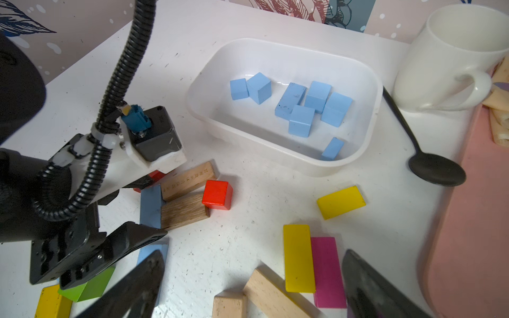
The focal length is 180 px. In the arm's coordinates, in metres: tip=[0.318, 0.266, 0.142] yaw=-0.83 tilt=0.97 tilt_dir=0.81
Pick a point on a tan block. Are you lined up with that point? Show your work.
Tan block: at (270, 294)
Where the gripper would land if lowered vertically: (264, 261)
Error right in the image ~ 0.006 m
Error up in the image ~ -0.029 m
Image right, in the arm's axes = (cos(yaw), sin(yaw)) = (cos(-0.83), sin(-0.83)) = (0.675, -0.738)
Image up, in the arm's axes = (-sin(yaw), cos(yaw)) = (0.738, 0.675)
Move = error right * image right + error up * image up = 0.006 * (0.675, -0.738) + (-0.029) * (0.738, 0.675) = (-0.017, -0.024) m
Target = tip + move = (0.318, 0.266) + (-0.017, -0.024) = (0.301, 0.242) m
Length of the move = sqrt((-0.017)**2 + (-0.024)**2) = 0.029 m
Lined up (within 0.02 m)? 0.029 >= 0.02, so no
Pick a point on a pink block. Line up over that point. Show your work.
Pink block: at (328, 272)
Where the gripper would land if lowered vertically: (264, 261)
Error right in the image ~ 0.066 m
Error up in the image ~ -0.009 m
Image right, in the arm's axes = (cos(yaw), sin(yaw)) = (cos(-0.83), sin(-0.83)) = (0.675, -0.738)
Image up, in the arm's axes = (-sin(yaw), cos(yaw)) = (0.738, 0.675)
Move = error right * image right + error up * image up = 0.066 * (0.675, -0.738) + (-0.009) * (0.738, 0.675) = (0.038, -0.055) m
Target = tip + move = (0.318, 0.266) + (0.038, -0.055) = (0.356, 0.211) m
Length of the move = sqrt(0.038**2 + (-0.055)**2) = 0.067 m
Lined up before the move (within 0.02 m)? 0.067 >= 0.02, so no
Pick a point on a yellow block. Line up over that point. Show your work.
Yellow block: at (298, 259)
Where the gripper would land if lowered vertically: (264, 261)
Error right in the image ~ 0.037 m
Error up in the image ~ 0.002 m
Image right, in the arm's axes = (cos(yaw), sin(yaw)) = (cos(-0.83), sin(-0.83)) = (0.675, -0.738)
Image up, in the arm's axes = (-sin(yaw), cos(yaw)) = (0.738, 0.675)
Move = error right * image right + error up * image up = 0.037 * (0.675, -0.738) + 0.002 * (0.738, 0.675) = (0.026, -0.026) m
Target = tip + move = (0.318, 0.266) + (0.026, -0.026) = (0.344, 0.240) m
Length of the move = sqrt(0.026**2 + (-0.026)**2) = 0.037 m
Lined up before the move (within 0.02 m)? 0.037 >= 0.02, so no
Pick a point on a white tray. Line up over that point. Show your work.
White tray: at (242, 121)
Where the gripper would land if lowered vertically: (264, 261)
Error right in the image ~ -0.033 m
Error up in the image ~ 0.192 m
Image right, in the arm's axes = (cos(yaw), sin(yaw)) = (cos(-0.83), sin(-0.83)) = (0.675, -0.738)
Image up, in the arm's axes = (-sin(yaw), cos(yaw)) = (0.738, 0.675)
Move = error right * image right + error up * image up = -0.033 * (0.675, -0.738) + 0.192 * (0.738, 0.675) = (0.119, 0.154) m
Target = tip + move = (0.318, 0.266) + (0.119, 0.154) = (0.437, 0.420) m
Length of the move = sqrt(0.119**2 + 0.154**2) = 0.195 m
Lined up before the move (within 0.02 m)? 0.195 >= 0.02, so no
